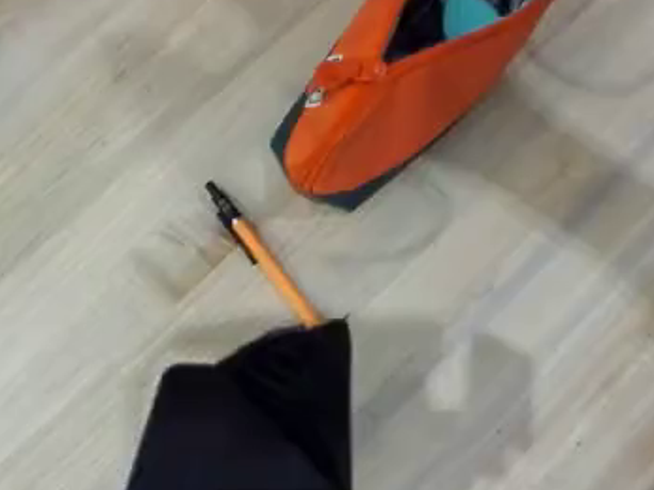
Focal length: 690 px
What's the z-distance of the point at (93, 232) from the camera? Use m. Digits only.
0.476
So how far away from us is the orange pen near (261, 255) in this picture? Use m. Digits only.
0.470
Quick check: how far is the point at (147, 349) from the orange pen near (261, 255)? Use m. Digits only.
0.099
Let me know the depth of the point at (40, 155). Use m. Digits only.
0.484
What's the depth to the point at (6, 236)? Use m. Digits only.
0.473
